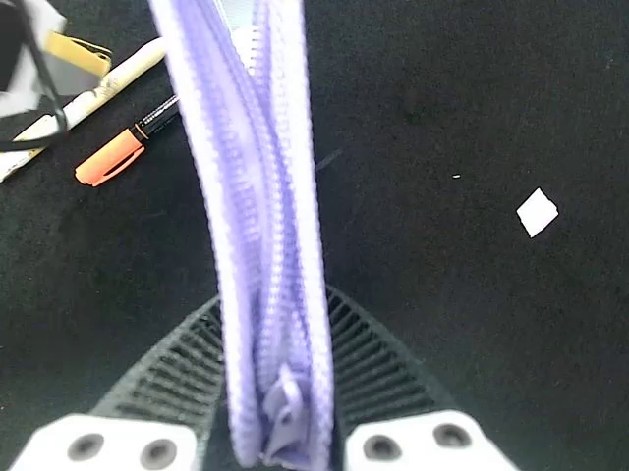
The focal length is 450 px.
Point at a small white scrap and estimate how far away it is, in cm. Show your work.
Position in the image: (538, 211)
Endpoints: (522, 226), (550, 199)
Size in pixels = sqrt((550 - 522)^2 + (226 - 199)^2) = 39 px
Actual size: about 2.4 cm
Depth = focal length * actual size / size in pixels = 450 * 2.4 / 39 = 27.7 cm
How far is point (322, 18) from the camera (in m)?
0.264
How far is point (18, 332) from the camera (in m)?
0.263
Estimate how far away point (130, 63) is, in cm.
25.5
